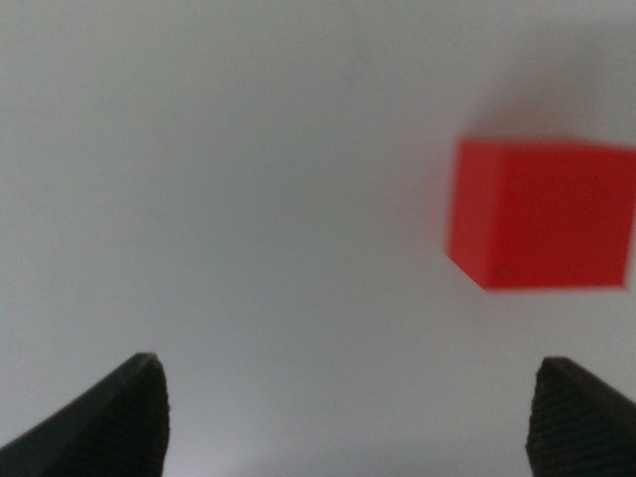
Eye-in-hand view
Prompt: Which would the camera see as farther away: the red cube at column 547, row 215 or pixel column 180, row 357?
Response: Pixel column 180, row 357

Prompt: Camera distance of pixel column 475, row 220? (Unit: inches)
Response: About 8.5 in

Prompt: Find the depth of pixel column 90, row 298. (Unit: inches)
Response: About 9.4 in

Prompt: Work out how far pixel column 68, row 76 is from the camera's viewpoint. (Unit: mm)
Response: About 220 mm

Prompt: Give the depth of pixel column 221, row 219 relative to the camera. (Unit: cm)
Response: About 23.6 cm

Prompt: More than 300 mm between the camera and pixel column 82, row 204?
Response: No

